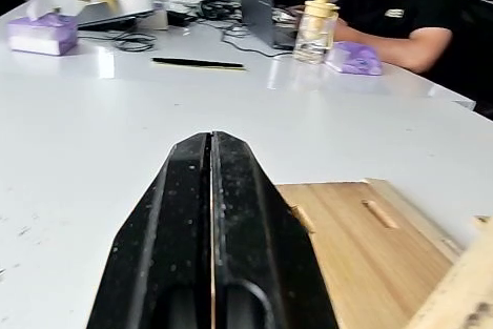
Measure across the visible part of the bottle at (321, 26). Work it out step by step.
Actual span ≈ 8.7 cm
Edge pixels: (301, 22), (334, 29)
Apparent span = √((334 - 301)² + (29 - 22)²) = 34 px
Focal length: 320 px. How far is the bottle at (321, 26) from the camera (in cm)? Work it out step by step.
Distance = focal length · actual span / apparent span = 320 · 8.7 / 34 = 81.9 cm
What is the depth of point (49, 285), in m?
0.229
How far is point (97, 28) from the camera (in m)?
0.847
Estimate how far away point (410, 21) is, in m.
1.041
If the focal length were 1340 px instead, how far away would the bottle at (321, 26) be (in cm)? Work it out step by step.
Distance = focal length · actual span / apparent span = 1340 · 8.7 / 34 = 342.9 cm
